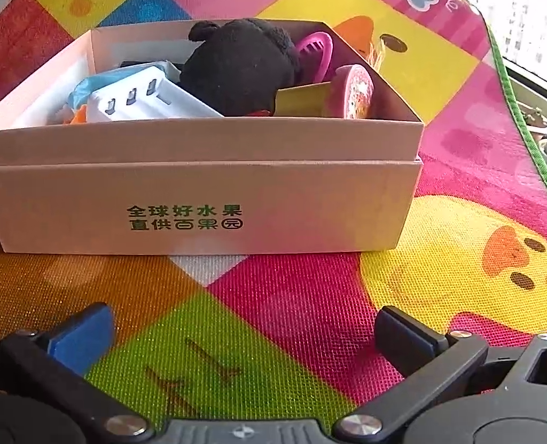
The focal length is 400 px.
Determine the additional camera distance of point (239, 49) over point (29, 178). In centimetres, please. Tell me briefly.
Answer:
Close to 8.1 cm.
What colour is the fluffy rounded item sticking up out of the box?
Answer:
Black
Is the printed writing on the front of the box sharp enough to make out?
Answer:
Yes, it is clear
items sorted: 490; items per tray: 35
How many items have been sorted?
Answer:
490 items
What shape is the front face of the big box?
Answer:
Roughly rectangular
